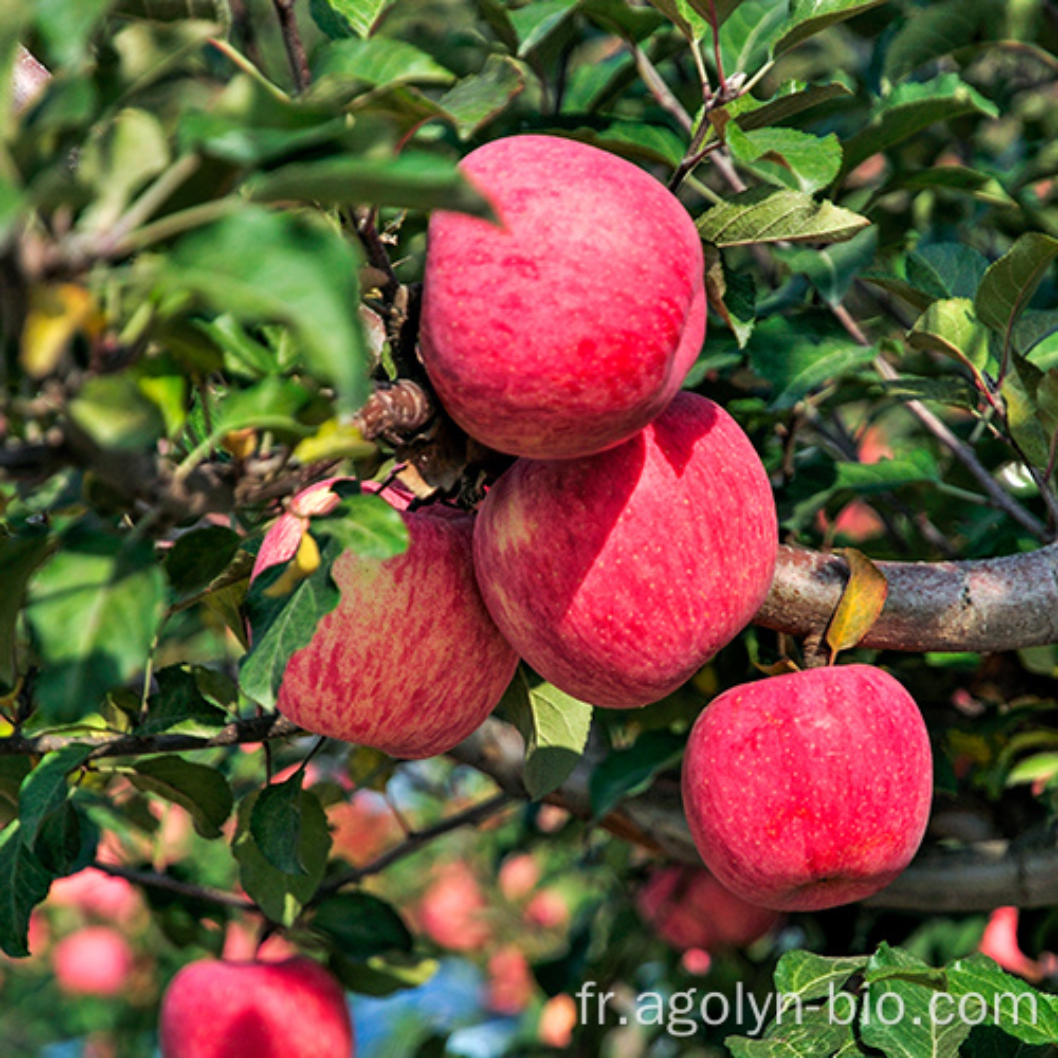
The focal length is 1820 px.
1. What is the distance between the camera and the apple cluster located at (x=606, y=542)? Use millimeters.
Approx. 526 mm.
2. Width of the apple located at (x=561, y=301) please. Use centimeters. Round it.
Approx. 8 cm.
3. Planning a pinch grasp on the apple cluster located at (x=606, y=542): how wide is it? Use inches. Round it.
Approx. 6 in.
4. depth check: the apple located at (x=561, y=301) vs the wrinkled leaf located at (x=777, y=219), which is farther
The wrinkled leaf.
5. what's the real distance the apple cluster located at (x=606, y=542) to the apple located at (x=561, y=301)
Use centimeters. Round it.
Approx. 8 cm.
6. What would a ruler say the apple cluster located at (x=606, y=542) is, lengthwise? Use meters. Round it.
Approx. 0.24 m.
